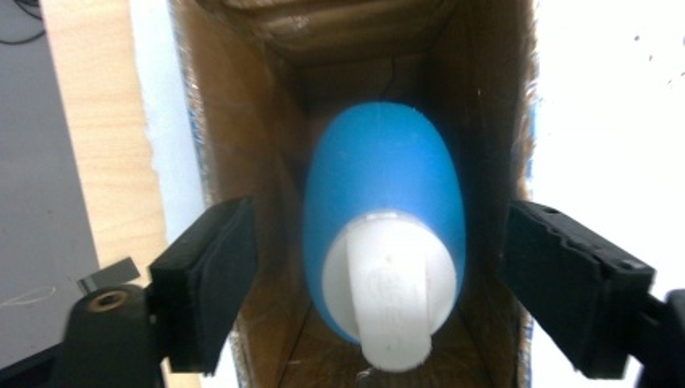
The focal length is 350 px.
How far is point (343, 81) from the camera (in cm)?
26.0
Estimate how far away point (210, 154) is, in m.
0.114
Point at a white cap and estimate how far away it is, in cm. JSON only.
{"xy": [388, 267], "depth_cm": 6.4}
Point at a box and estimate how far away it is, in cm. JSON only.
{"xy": [286, 60], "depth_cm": 20.8}
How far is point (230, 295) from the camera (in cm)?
8.0
